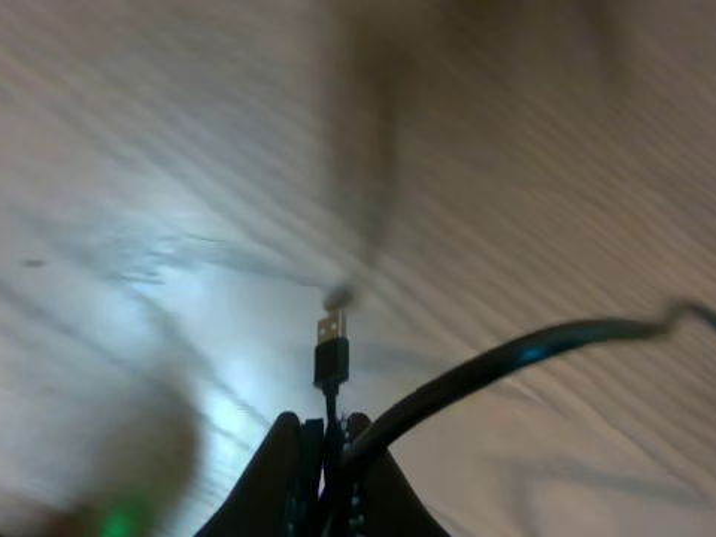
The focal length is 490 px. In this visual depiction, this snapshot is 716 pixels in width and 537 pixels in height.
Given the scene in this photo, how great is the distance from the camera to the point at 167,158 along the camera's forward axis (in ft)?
0.582

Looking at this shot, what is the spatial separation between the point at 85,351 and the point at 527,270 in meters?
0.188

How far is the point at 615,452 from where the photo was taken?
9.39 inches

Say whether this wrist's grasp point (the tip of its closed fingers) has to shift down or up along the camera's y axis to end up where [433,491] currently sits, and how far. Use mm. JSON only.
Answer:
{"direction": "down", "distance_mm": 74}

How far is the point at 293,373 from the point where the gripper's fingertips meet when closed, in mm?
117

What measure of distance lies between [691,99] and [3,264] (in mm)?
275

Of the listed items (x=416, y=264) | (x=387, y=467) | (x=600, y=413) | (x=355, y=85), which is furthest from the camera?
(x=600, y=413)

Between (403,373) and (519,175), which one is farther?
(403,373)

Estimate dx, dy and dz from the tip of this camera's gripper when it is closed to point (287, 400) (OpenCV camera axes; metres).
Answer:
(-0.024, 0.024, 0.118)

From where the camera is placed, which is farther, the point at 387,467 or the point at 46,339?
the point at 46,339

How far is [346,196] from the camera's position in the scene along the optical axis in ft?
0.619

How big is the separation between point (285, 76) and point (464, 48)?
65 mm

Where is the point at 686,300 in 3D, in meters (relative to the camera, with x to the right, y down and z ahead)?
(0.141, 0.014, 0.218)

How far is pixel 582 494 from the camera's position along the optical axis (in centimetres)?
24.5

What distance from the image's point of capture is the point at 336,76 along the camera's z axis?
17.6 centimetres

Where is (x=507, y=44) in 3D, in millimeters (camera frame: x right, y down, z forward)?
(54, -81, 179)

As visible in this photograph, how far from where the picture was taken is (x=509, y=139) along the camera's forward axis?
0.620ft

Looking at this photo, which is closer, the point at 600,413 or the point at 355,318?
the point at 355,318

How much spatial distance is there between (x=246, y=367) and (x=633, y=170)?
0.176m

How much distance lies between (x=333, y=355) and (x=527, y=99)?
127mm

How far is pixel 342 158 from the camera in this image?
0.605 ft

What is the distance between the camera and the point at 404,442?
225 millimetres

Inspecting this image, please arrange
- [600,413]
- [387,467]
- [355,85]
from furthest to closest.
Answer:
[600,413] → [355,85] → [387,467]

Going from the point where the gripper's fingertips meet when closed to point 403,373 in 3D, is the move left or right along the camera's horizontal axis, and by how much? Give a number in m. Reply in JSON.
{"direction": "right", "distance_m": 0.027}

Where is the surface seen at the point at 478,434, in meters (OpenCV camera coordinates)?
(0.055, 0.077, 0.228)

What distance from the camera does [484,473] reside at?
0.771 ft

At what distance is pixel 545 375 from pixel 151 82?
20.2 cm
